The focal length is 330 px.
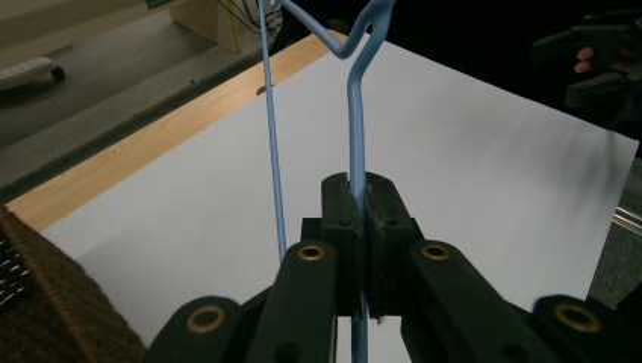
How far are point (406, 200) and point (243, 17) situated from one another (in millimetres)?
1604

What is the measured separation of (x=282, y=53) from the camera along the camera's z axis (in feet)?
2.085

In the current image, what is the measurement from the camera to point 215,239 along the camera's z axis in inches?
14.46

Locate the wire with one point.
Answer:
(356, 152)

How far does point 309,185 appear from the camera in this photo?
1.369ft

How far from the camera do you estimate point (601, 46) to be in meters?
0.340

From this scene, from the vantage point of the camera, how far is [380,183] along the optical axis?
4.03 inches

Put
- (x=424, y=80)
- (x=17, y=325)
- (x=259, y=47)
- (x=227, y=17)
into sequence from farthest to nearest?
1. (x=259, y=47)
2. (x=227, y=17)
3. (x=424, y=80)
4. (x=17, y=325)

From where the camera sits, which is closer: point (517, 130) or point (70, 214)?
point (70, 214)

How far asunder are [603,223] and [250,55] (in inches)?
64.04

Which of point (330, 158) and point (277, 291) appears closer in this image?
point (277, 291)

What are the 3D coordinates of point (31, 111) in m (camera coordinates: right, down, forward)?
(-1.231, -0.300, 1.382)

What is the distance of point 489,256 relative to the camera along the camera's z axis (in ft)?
1.179

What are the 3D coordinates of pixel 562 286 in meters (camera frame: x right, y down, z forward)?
(0.250, 0.109, 0.338)

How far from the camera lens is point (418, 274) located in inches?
2.66

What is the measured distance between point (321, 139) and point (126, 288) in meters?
0.294

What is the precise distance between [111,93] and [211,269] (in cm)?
147.8

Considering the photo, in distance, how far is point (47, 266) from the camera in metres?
0.237
